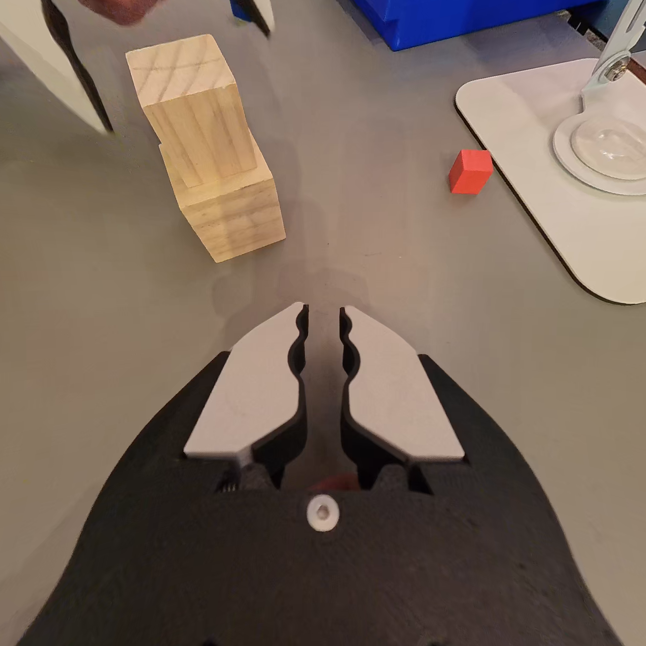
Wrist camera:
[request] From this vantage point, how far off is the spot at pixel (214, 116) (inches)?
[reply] about 4.6 inches
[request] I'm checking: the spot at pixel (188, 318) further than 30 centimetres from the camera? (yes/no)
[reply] no
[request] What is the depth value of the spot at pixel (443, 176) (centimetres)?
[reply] about 21.0 centimetres
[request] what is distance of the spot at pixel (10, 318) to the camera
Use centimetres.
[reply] about 16.9 centimetres
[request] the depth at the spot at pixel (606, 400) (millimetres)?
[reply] about 151 millimetres
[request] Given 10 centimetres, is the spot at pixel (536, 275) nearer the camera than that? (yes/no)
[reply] no
